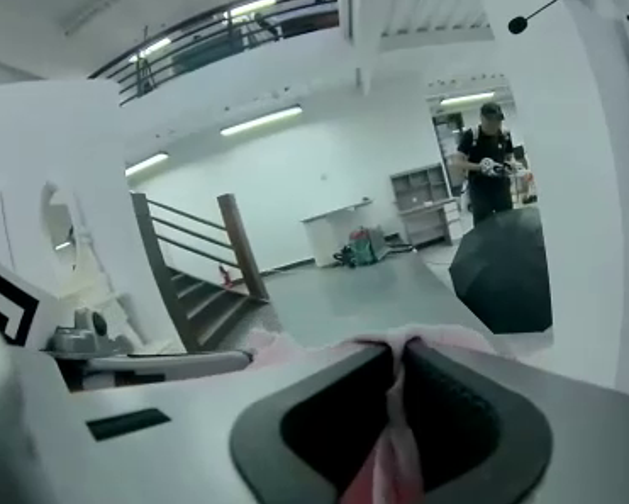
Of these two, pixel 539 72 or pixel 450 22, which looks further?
pixel 450 22

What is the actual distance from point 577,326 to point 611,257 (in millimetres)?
214

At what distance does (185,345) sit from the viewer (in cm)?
169.7

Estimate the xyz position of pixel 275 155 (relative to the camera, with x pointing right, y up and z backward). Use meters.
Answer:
(-0.635, 1.427, -3.811)

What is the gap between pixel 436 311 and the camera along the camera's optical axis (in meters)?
1.575

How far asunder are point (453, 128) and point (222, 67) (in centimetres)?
384.5

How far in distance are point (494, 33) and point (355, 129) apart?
137.52 inches

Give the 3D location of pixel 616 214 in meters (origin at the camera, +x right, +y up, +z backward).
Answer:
(0.437, 0.040, -0.205)

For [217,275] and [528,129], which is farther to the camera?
[217,275]

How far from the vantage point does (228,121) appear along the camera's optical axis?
12.169 ft

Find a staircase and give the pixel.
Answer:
[194,272]

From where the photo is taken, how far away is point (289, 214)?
3960 mm

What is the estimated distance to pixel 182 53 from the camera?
2.750 meters

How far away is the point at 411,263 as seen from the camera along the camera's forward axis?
2651 mm

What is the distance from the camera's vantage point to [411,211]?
139.22 inches

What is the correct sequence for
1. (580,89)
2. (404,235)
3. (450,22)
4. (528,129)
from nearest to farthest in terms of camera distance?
1. (580,89)
2. (528,129)
3. (450,22)
4. (404,235)

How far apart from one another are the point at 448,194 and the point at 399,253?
1368 millimetres

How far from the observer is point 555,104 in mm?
254
